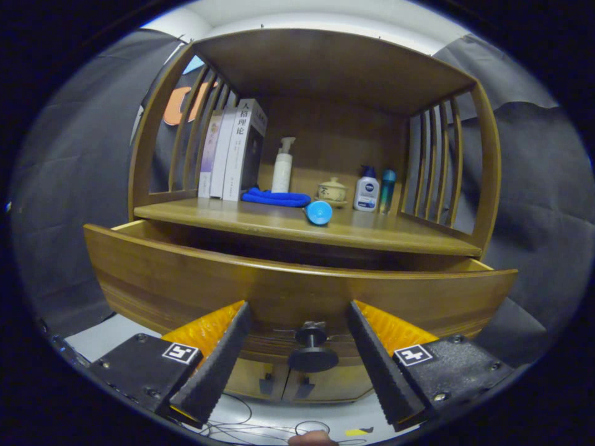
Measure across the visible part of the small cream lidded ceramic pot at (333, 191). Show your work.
Real size ~ 7.6 cm
Opposite edges: (318, 185), (346, 197)
Apparent size = sqrt((346 - 318)**2 + (197 - 185)**2) = 30 px
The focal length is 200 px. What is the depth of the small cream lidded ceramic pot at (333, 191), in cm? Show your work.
Distance from the camera = focal length * real size / apparent size = 200 * 7.6 / 30 = 50.7 cm
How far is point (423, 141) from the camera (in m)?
0.405
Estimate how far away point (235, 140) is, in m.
0.362
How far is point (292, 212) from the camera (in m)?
0.330
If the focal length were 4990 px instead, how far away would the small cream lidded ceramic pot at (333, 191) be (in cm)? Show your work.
Distance from the camera = focal length * real size / apparent size = 4990 * 7.6 / 30 = 1264.1 cm
